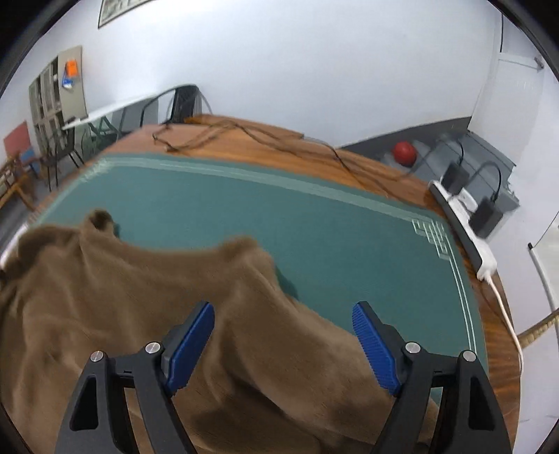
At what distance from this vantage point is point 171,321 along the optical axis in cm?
14.0

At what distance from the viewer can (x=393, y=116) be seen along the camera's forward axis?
130.4 centimetres

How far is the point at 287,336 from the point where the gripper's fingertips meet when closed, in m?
0.030

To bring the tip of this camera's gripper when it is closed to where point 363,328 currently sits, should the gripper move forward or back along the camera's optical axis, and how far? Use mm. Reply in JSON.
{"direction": "back", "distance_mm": 35}

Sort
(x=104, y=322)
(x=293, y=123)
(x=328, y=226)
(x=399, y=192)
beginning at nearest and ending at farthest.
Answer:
(x=104, y=322), (x=328, y=226), (x=399, y=192), (x=293, y=123)

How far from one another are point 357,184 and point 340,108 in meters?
1.439

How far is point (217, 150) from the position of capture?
38.0 cm

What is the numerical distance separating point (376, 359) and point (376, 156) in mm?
1880

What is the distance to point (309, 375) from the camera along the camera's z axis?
125mm

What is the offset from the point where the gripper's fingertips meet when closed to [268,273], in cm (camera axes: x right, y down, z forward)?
(-1.2, -1.3, 4.4)

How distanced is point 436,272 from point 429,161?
146.7cm

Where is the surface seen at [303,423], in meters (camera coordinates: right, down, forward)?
(0.014, 0.117, 0.104)

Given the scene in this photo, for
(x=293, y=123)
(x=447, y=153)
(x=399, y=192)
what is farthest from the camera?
(x=293, y=123)

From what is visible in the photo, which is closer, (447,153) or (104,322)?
(104,322)

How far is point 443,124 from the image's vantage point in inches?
46.69

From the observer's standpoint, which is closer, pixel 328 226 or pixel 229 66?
pixel 328 226

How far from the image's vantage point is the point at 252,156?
371mm

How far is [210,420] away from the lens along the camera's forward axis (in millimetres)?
99

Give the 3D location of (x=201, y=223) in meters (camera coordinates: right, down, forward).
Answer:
(-0.095, -0.025, 0.242)

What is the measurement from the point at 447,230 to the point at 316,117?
153.8 centimetres

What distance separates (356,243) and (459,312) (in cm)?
17.1

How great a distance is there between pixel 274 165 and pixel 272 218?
14.5 centimetres

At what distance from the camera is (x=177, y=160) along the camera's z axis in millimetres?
343

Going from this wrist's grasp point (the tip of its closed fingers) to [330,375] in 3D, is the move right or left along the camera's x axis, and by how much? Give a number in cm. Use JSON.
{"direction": "right", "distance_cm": 3.2}

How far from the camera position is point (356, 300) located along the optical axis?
0.197 meters

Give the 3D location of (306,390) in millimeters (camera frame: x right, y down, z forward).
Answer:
(17, 97, 119)

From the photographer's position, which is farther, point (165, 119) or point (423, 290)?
point (165, 119)
